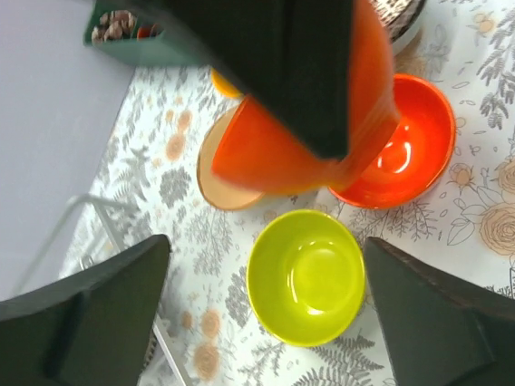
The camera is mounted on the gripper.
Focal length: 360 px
The left/right displacement of the bowl located at x=306, y=273 relative to the tool tip is 0.036 m right.
Measured along the approach axis, the fingertips are short of the bowl located at x=306, y=273 by 0.084 m.
